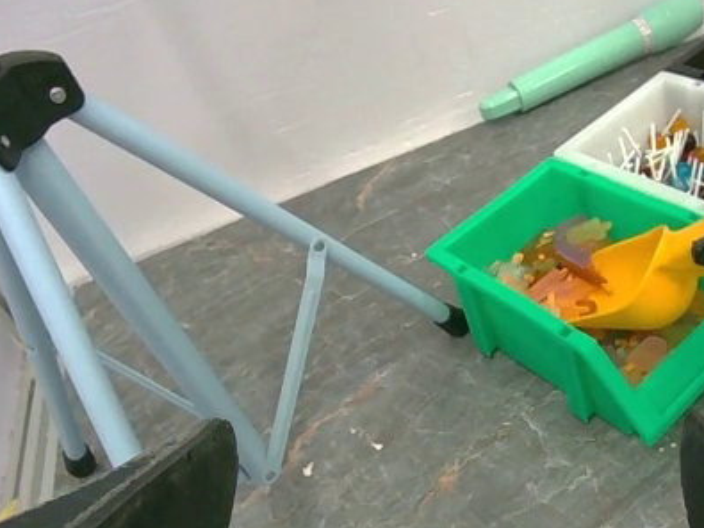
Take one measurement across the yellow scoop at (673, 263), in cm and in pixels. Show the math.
Actual span ≈ 4.8 cm
Edges: (659, 226), (689, 304)
Apparent span = √((689 − 659)² + (304 − 226)²) = 84 px
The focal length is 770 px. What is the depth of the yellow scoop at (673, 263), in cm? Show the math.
Depth = focal length × actual span ÷ apparent span = 770 × 4.8 ÷ 84 = 44.0 cm
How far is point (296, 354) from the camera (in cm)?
43.9
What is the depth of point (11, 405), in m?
0.67
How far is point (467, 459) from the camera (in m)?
0.47
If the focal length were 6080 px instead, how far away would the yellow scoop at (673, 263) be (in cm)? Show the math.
Depth = focal length × actual span ÷ apparent span = 6080 × 4.8 ÷ 84 = 347.4 cm
